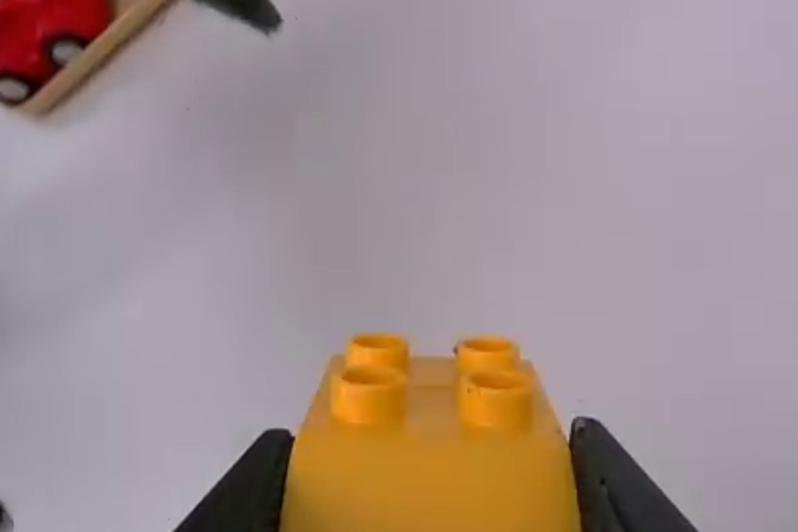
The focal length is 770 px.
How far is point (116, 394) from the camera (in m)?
0.334
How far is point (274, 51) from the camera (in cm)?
36.1
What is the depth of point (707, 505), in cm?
20.1
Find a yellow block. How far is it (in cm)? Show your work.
Location: (431, 523)
Opposite edges: (286, 489), (574, 489)
Size in pixels = 574 - 286 = 288 px
Actual size: about 3.0 cm
Distance = focal length * actual size / size in pixels = 770 * 3.0 / 288 = 8.0 cm
